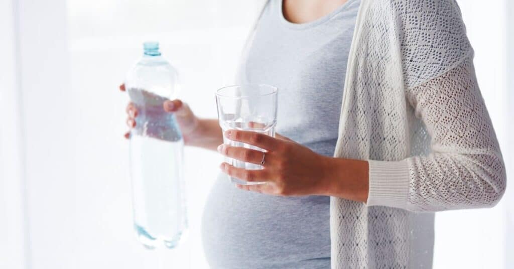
Q1. Measure the cardigan cuff at column 388, row 183 to the clear drinking glass at column 247, row 117, straight line.
A1. Approximately 0.21 m.

Q2. how long is the clear drinking glass actually, not in the image
A2. Approximately 0.14 m.

Q3. I want to know how far the glass rim is from the camera.
A3. Approximately 1.22 m.

Q4. Hey, how wide's the plastic water bottle at column 155, row 153?
A4. Approximately 0.09 m.

Q5. what length is the glass rim
A5. Approximately 0.09 m.

Q6. To grasp the clear drinking glass, what opening width is needed?
A6. Approximately 0.08 m.

Q7. 0.03 m wide hole, the cardigan cuff pass or not
A7. No.

Q8. What is the real-world size of the plastic water bottle at column 155, row 153 at its longest?
A8. Approximately 0.35 m.

